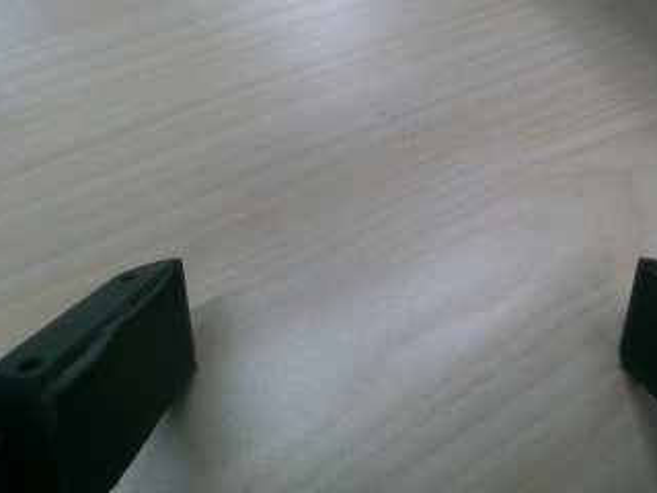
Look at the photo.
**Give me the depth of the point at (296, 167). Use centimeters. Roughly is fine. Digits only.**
12

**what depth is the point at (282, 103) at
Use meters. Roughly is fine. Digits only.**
0.13

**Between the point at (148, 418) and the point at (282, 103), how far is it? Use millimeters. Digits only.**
92

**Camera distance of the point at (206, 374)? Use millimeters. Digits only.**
96

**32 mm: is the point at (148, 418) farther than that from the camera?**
yes

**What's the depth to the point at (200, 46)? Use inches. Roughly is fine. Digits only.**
6

